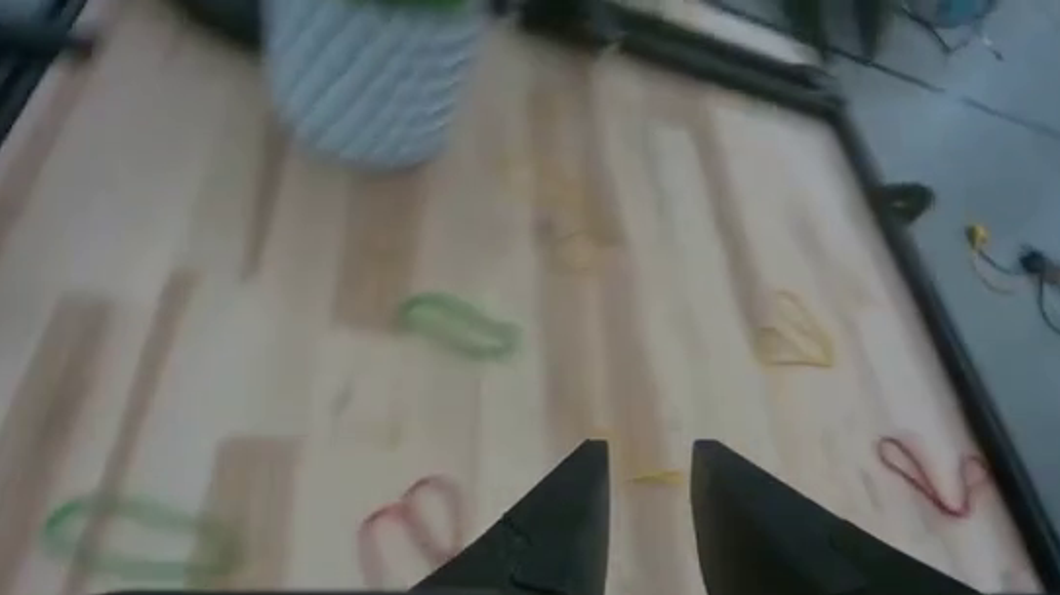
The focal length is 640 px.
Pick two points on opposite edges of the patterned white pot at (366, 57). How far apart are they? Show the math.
Actual span ≈ 12.4 cm
Edges: (270, 84), (459, 84)
Span in pixels = 459 - 270 = 189 px
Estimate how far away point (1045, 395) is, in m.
2.340
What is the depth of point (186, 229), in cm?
37.4
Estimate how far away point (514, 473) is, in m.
0.372
